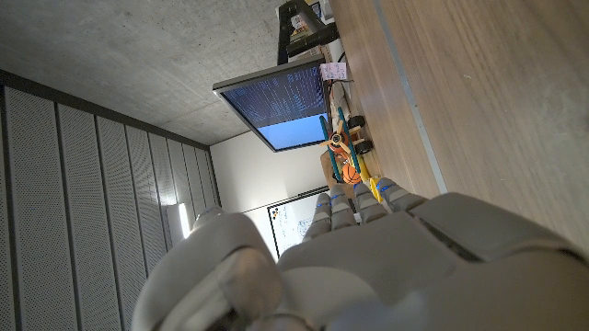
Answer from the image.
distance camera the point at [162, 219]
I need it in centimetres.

168.9 centimetres

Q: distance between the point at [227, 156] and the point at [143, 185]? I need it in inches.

40.9 inches

